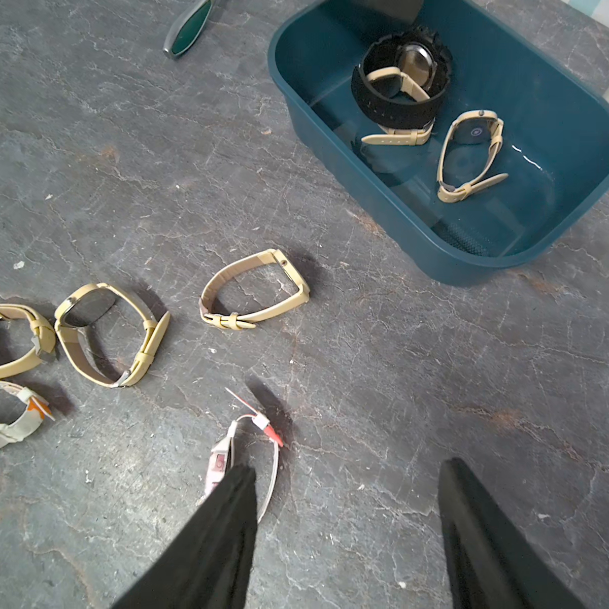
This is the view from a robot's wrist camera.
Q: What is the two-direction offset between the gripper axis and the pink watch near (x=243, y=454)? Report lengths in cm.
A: 6.8 centimeters to the left, 9.8 centimeters down
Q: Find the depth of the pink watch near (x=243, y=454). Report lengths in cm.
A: 22.4 centimeters
